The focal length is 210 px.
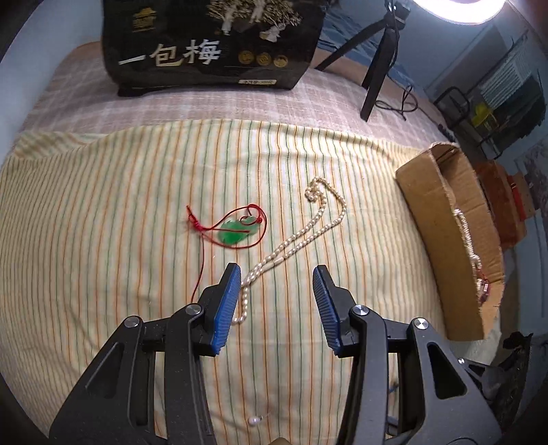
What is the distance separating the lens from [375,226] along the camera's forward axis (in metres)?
0.198

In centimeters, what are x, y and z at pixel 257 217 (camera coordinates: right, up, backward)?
(-1.3, -0.1, -16.6)

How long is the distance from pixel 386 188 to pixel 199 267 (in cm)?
21.3

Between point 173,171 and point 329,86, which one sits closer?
point 173,171

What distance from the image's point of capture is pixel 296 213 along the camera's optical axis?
7.00 inches

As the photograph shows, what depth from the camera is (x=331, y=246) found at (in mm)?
176

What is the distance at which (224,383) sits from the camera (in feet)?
0.373

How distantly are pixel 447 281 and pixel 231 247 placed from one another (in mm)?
247

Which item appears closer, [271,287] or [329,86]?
[271,287]

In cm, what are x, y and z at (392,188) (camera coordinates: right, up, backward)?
(14.3, 3.4, -22.7)

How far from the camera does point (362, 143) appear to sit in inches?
9.16

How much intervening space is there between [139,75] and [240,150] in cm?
15.1

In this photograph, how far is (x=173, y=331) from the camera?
0.060 metres

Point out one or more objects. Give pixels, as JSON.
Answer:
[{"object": "pearl necklace", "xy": [301, 236]}]

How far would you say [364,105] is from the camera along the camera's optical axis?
27.1 cm

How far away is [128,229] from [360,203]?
0.691ft

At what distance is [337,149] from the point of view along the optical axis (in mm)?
219

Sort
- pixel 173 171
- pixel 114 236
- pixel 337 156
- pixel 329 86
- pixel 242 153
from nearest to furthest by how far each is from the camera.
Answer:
pixel 114 236 < pixel 173 171 < pixel 242 153 < pixel 337 156 < pixel 329 86
